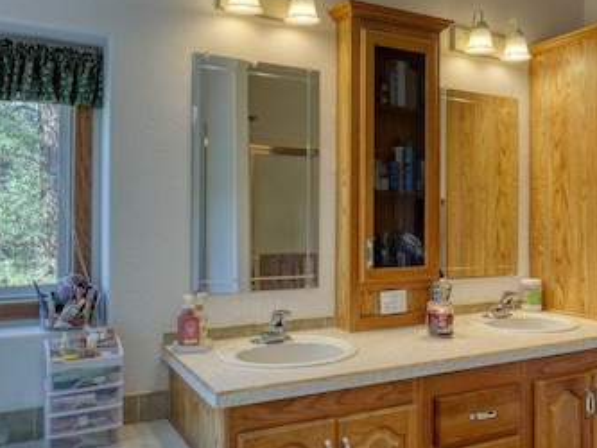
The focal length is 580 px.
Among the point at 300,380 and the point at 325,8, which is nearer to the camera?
the point at 300,380

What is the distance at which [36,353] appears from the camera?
6.38 feet

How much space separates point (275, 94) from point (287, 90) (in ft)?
0.19

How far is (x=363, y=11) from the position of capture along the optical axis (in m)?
2.27

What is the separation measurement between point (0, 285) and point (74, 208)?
1.19 feet

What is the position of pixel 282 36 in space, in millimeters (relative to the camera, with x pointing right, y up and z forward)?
(-64, 749, 2300)

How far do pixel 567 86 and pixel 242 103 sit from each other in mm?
1514

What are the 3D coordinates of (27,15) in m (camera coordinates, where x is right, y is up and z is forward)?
(-0.90, 0.70, 1.92)

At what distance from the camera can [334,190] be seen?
239cm

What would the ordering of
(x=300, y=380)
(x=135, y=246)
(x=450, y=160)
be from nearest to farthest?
(x=300, y=380), (x=135, y=246), (x=450, y=160)

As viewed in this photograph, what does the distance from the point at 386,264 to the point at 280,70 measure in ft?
2.92

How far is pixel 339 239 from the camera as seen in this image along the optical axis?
93.4 inches

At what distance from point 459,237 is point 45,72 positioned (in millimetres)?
1845

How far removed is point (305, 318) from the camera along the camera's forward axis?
2.36 metres

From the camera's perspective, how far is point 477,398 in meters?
2.02

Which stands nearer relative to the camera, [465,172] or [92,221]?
[92,221]

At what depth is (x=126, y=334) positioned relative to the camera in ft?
6.76

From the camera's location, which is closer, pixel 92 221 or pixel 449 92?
pixel 92 221

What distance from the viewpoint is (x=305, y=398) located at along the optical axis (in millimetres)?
1724

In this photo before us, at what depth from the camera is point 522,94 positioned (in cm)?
286

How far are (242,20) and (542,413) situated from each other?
184 centimetres

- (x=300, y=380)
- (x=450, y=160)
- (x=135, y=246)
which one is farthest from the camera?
(x=450, y=160)

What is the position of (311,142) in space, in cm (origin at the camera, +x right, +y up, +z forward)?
(5, 33, 235)
